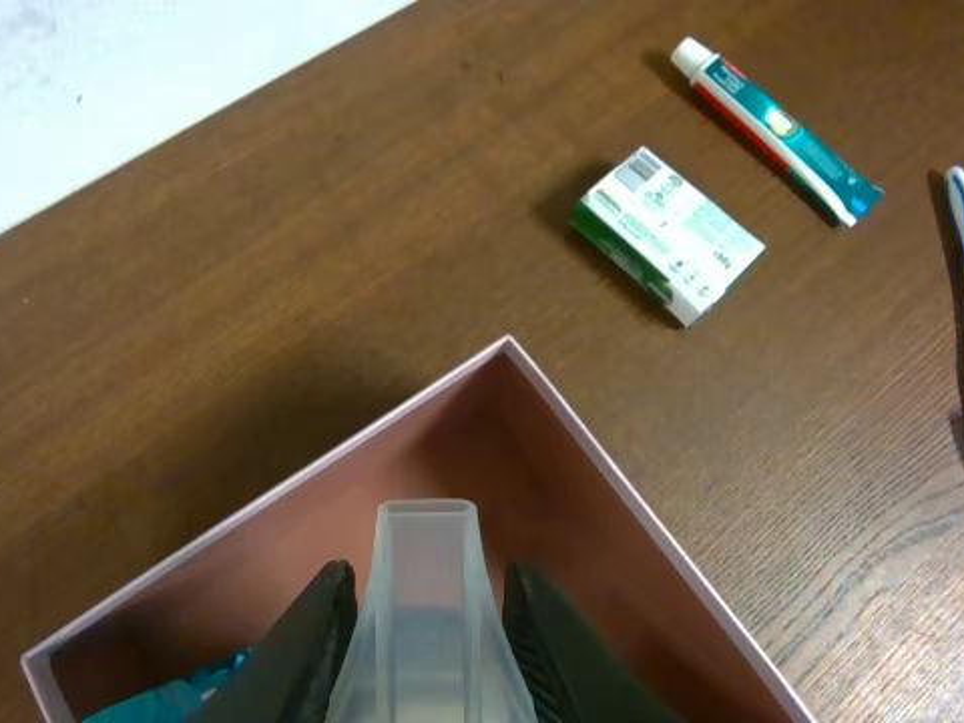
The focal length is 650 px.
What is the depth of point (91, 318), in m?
0.334
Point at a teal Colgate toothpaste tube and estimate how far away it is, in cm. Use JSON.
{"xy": [742, 101], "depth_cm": 37.9}
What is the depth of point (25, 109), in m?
0.310
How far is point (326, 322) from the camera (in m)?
0.340
